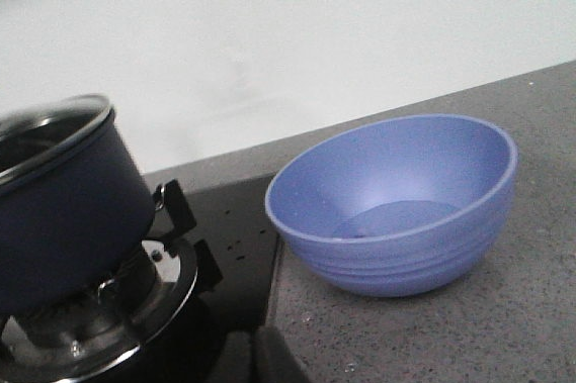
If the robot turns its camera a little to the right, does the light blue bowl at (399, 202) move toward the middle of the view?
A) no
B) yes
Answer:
B)
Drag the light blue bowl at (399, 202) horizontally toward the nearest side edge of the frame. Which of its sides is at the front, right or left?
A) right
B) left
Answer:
A)
